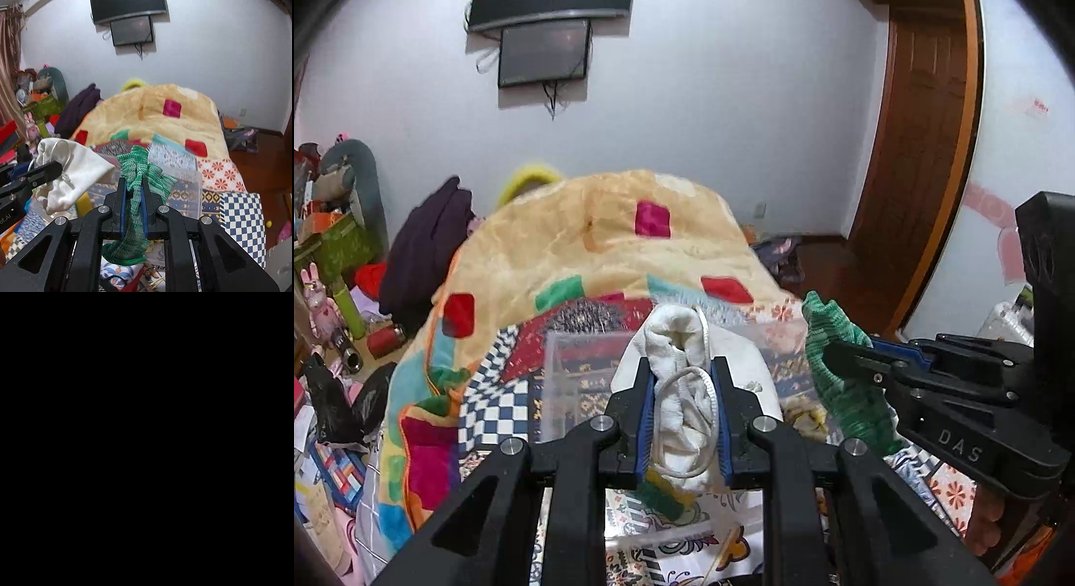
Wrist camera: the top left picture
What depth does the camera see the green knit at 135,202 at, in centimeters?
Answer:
About 10.3 cm
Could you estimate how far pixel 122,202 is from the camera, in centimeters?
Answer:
About 8.5 cm
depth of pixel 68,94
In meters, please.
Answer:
About 1.547 m
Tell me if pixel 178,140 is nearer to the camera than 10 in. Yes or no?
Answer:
No
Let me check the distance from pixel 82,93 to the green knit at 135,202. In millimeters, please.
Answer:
About 952 mm
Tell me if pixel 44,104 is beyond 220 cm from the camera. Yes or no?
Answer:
No
